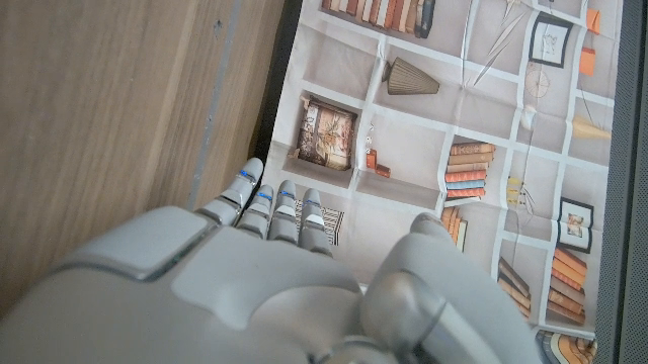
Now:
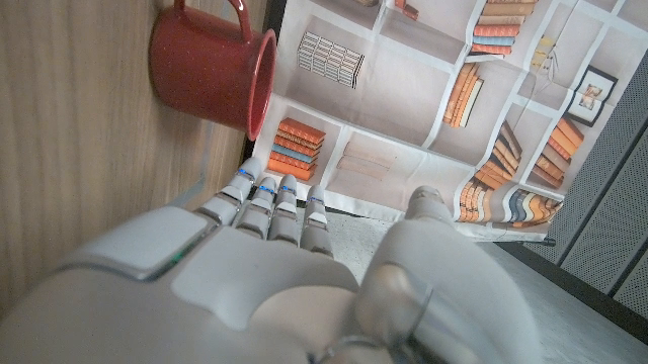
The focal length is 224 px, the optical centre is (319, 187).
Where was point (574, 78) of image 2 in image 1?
[553, 209]
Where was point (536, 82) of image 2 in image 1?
[518, 217]
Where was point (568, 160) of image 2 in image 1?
[581, 290]
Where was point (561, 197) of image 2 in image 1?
[591, 335]
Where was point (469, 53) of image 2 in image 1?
[446, 198]
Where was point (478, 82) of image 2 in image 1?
[462, 223]
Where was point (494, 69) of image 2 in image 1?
[474, 209]
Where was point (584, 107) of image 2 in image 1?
[574, 235]
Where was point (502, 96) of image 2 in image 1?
[490, 234]
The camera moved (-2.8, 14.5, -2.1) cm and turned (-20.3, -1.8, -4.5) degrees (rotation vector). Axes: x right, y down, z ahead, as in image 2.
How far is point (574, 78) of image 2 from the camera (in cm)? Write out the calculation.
Match in image 1: (553, 209)
Lens distortion: small, but non-square pixels can throw off triangulation
Depth ≈ 52.8 cm
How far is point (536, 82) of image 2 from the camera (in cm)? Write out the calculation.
Match in image 1: (518, 217)
Lens distortion: small, but non-square pixels can throw off triangulation
Depth ≈ 52.3 cm
